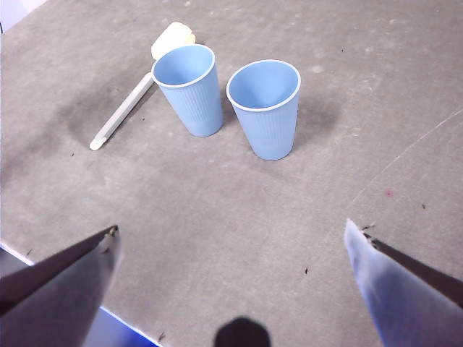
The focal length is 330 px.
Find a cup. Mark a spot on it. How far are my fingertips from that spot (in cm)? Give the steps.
Where the fingertips would meet: at (236, 235), depth ≈ 13.4 cm
Cup: at (262, 90), depth ≈ 40.7 cm
Forward = object depth - fingertip depth = 40.7 - 13.4 = 27.3 cm
Right of the fingertips ≈ 3.2 cm
Down from the fingertips ≈ -12.8 cm
Straight-line distance = √(forward² + right² + down²) = √(27.3² + 3.2² + (-12.8)²) = 30.3 cm
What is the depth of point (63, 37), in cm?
71.7
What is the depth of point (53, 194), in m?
0.469
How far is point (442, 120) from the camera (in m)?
0.411
